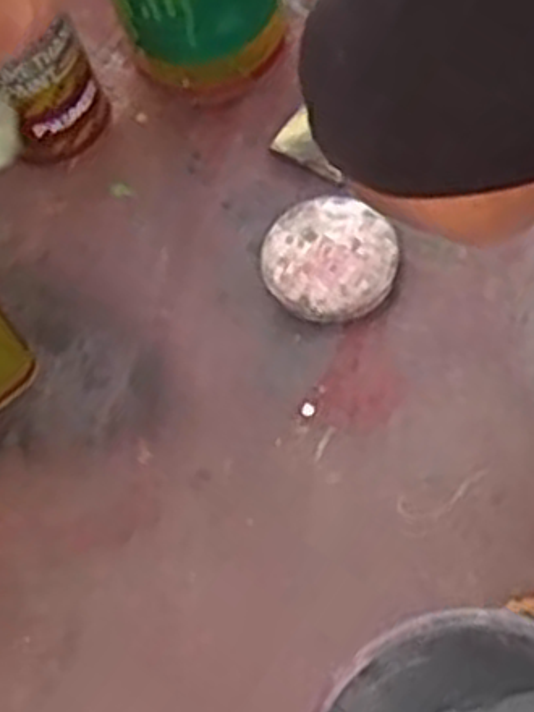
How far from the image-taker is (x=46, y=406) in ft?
2.145

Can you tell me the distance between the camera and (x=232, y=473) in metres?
0.618

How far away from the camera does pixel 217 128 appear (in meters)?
0.723

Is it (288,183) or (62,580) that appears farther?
(288,183)

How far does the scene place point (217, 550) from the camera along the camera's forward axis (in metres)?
0.598

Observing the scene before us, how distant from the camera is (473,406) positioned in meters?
0.604

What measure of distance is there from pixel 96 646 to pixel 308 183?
28.6cm

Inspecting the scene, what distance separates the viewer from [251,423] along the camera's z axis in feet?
2.055

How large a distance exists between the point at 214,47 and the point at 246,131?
58mm

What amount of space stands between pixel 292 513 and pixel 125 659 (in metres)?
0.108

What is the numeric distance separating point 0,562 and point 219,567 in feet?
0.379

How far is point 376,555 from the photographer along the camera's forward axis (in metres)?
0.577

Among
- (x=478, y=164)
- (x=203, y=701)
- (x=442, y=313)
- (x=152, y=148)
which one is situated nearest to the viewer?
(x=478, y=164)

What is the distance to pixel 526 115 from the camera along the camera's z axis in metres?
0.376

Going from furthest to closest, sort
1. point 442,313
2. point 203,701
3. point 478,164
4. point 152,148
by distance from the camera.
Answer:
point 152,148
point 442,313
point 203,701
point 478,164

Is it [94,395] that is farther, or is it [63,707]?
[94,395]

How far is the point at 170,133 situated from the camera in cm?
72.9

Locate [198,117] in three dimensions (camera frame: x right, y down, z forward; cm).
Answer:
(-4.5, -15.6, 73.7)

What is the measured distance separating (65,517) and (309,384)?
0.147 meters

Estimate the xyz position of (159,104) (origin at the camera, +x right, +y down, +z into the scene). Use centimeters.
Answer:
(-7.0, -16.3, 73.4)

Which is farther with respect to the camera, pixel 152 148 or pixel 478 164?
pixel 152 148

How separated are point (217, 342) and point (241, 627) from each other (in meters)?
0.159

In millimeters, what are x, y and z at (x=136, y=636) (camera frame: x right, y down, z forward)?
(-64, 138, 587)
